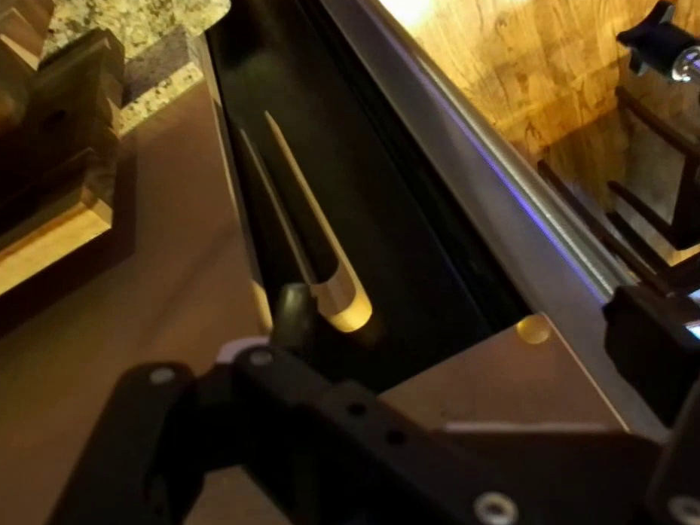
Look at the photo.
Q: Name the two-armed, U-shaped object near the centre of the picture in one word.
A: Tongs
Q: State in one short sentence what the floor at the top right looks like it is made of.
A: The floor looks like it is made of wood.
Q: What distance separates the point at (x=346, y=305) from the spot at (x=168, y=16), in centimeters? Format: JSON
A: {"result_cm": 45.0}
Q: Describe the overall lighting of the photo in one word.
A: Dim
